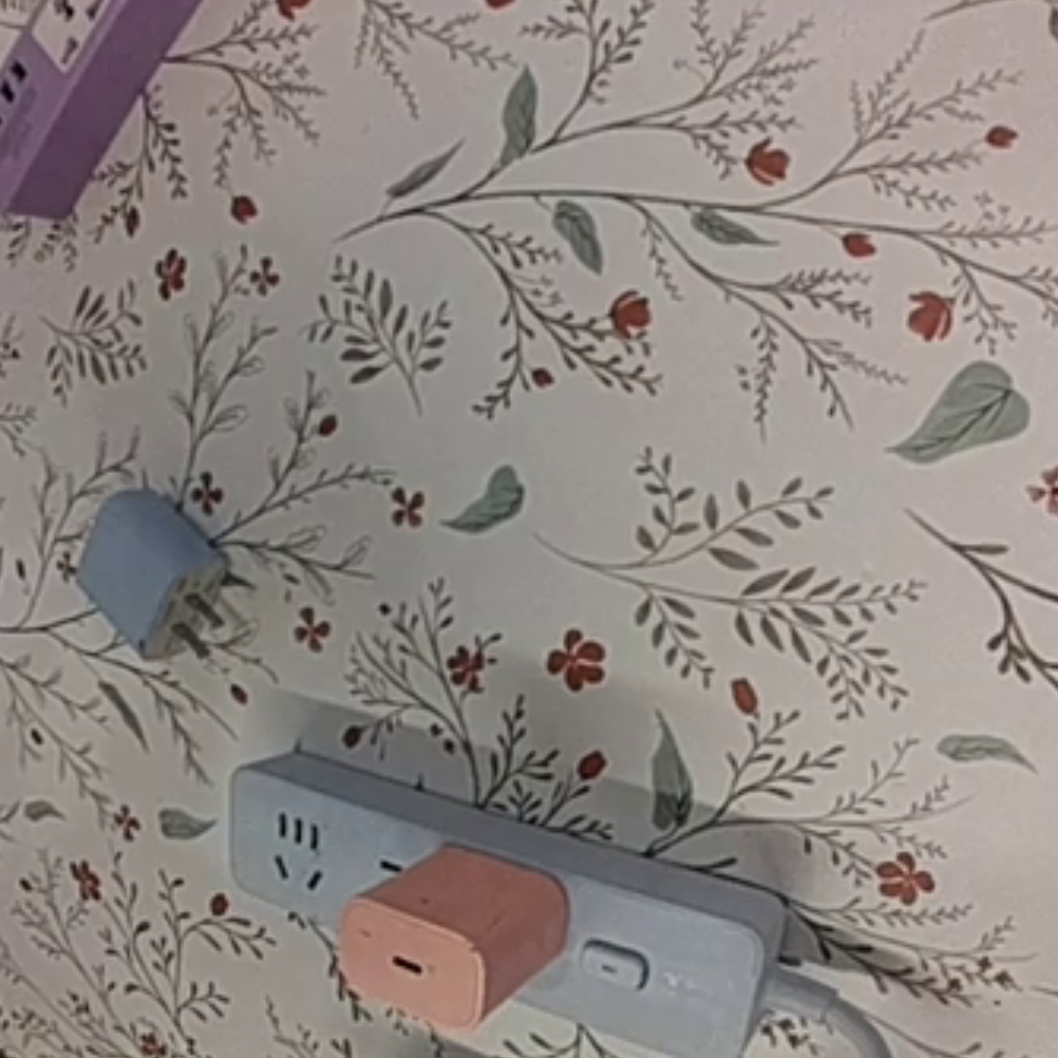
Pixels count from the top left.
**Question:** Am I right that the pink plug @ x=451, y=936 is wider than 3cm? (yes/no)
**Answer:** Yes

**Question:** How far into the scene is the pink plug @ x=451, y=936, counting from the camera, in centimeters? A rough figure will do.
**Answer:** Approx. 24cm

